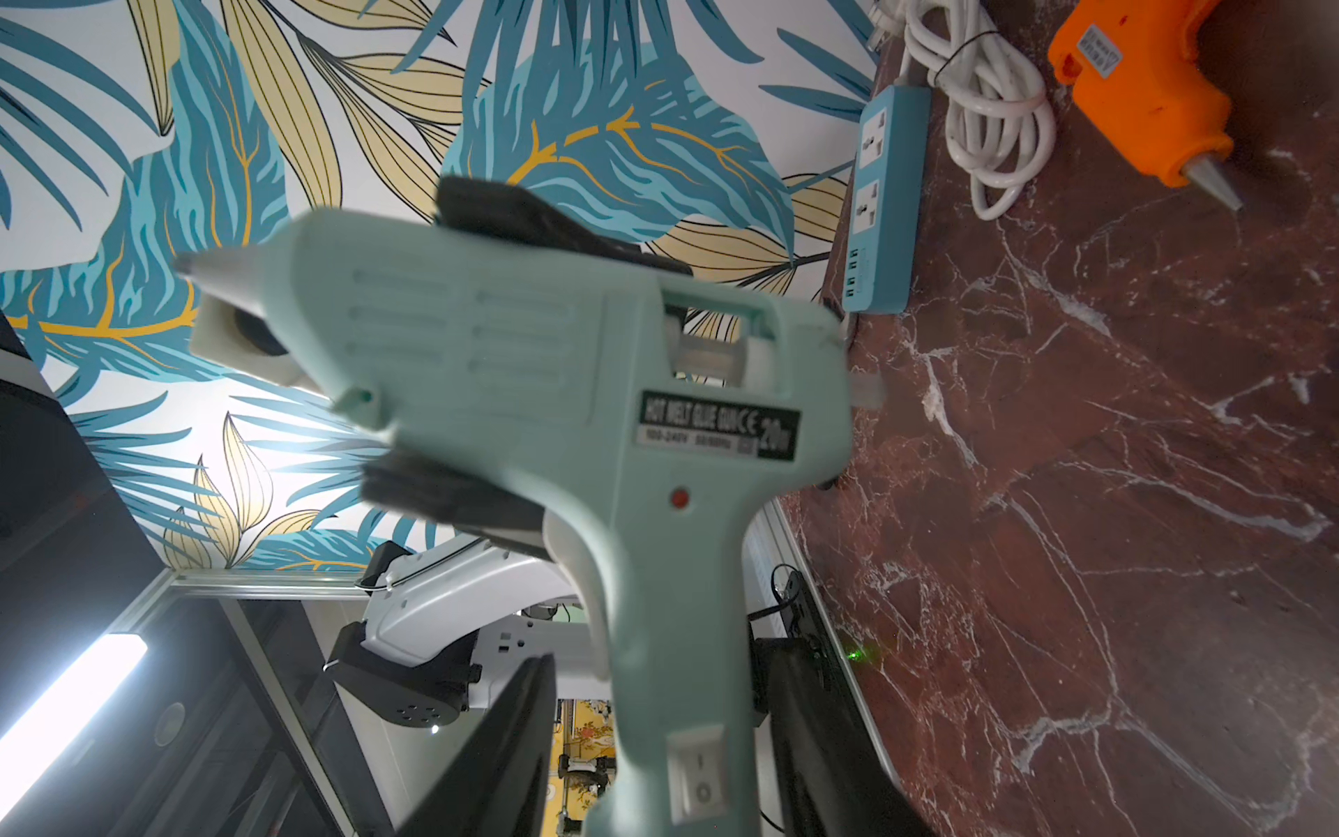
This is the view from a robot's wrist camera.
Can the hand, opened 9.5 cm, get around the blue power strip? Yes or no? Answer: Yes
